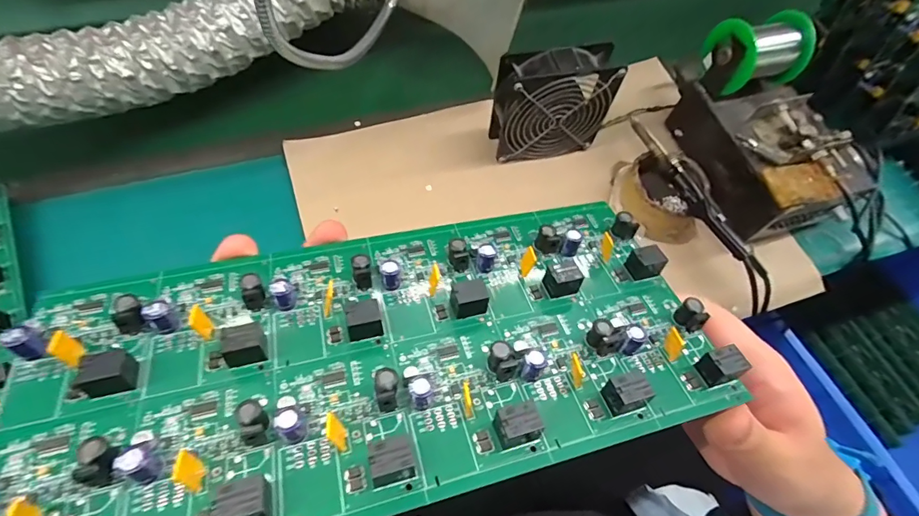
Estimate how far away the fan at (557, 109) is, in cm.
47.1
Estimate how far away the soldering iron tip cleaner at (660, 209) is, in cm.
47.5
